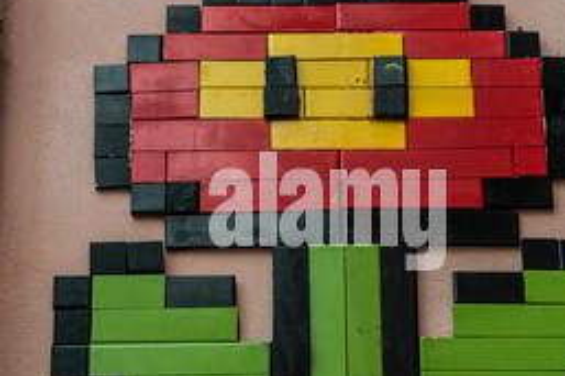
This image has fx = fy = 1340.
### Tell me how far into the scene the green pixel tile seen at (179, 359) sits, measured from the camera.
1.49 m.

### Okay, and how long is the green pixel tile seen at (179, 359)?
0.20 m.

### In the real world, how long is the yellow pixel tile seen at (335, 45)?
0.16 m.

### what is distance of the black pixel tile seen at (291, 328) to the camera
1.49 m.

